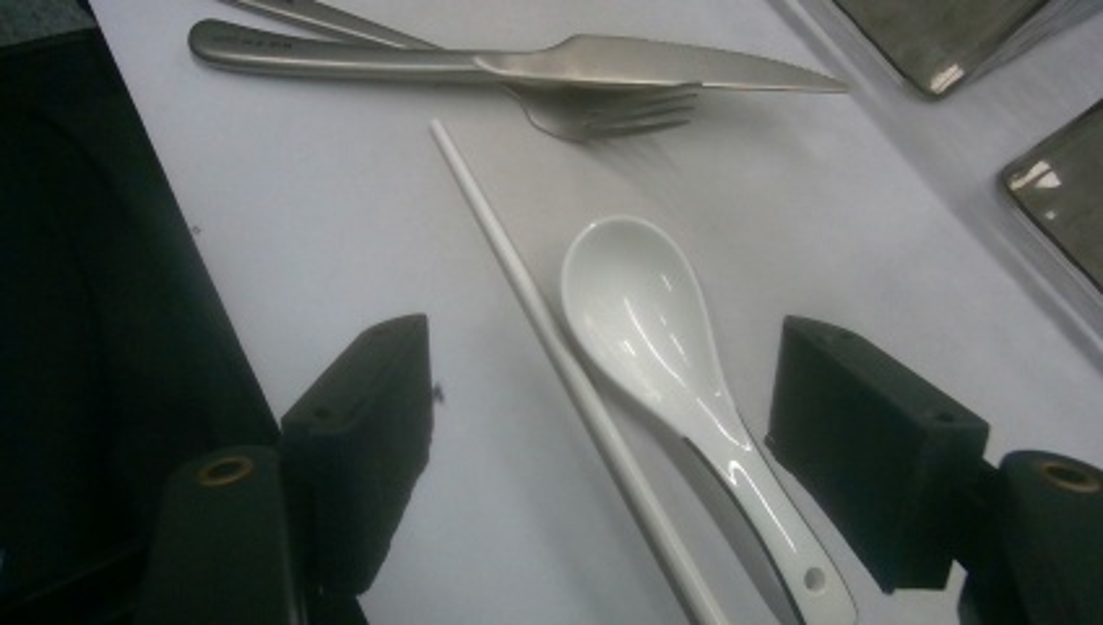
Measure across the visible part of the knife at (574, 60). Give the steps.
Actual span ~ 21.4 cm
Opposite edges: (190, 47), (804, 68)
Span in pixels = sqrt((804 - 190)**2 + (68 - 47)**2) = 614 px
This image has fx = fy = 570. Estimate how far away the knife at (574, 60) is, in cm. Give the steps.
Distance = focal length * actual span / span in pixels = 570 * 21.4 / 614 = 19.9 cm
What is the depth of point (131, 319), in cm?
20.6
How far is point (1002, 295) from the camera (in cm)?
19.7
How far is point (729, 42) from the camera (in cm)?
22.5
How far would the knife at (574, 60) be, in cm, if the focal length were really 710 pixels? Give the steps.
Distance = focal length * actual span / span in pixels = 710 * 21.4 / 614 = 24.7 cm
